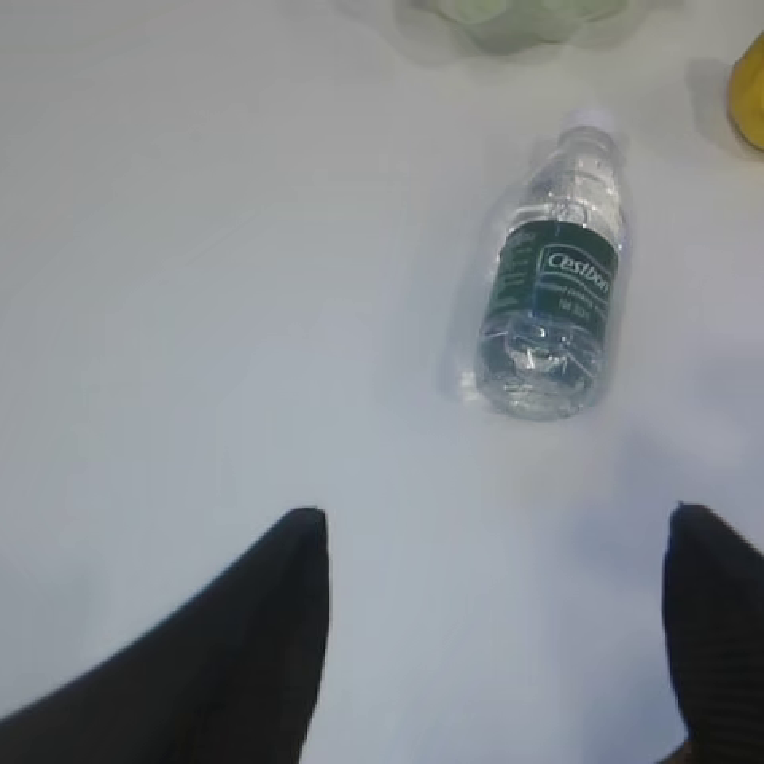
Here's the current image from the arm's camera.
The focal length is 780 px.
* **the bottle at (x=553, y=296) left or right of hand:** right
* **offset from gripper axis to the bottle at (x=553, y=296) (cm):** 3.0 to the right, 3.2 down
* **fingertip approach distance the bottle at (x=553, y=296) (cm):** 24.9
